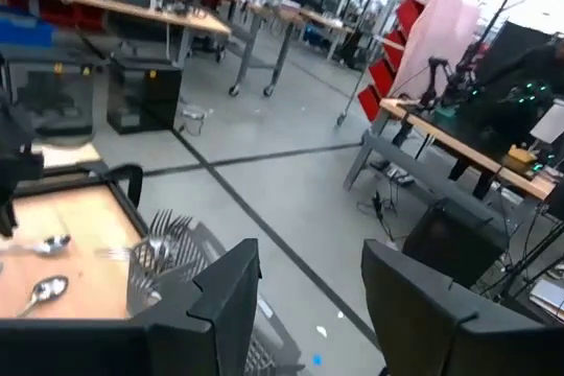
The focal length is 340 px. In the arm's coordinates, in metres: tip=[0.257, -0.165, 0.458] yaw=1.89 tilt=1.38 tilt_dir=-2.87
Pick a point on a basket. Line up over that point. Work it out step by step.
Basket: pixel (274, 353)
Going straight down, the gripper lands: below the picture
Offset right in the picture: about 0.072 m
Offset up in the picture: about 0.167 m
Picture right, in the arm's axes = (cos(yaw), sin(yaw)) = (cos(1.89), sin(1.89)) = (-0.314, 0.949)
Picture up, in the arm's axes = (-sin(yaw), cos(yaw)) = (-0.949, -0.314)
Move = offset right * picture right + offset up * picture up = 0.072 * (-0.314, 0.949) + 0.167 * (-0.949, -0.314) = (-0.181, 0.016) m
Goal = tip + move = (0.257, -0.165) + (-0.181, 0.016) = (0.076, -0.149) m
Length of the move = sqrt((-0.181)^2 + 0.016^2) = 0.182 m
Lined up before moving (within 0.02 m)? 0.182 >= 0.02, so no
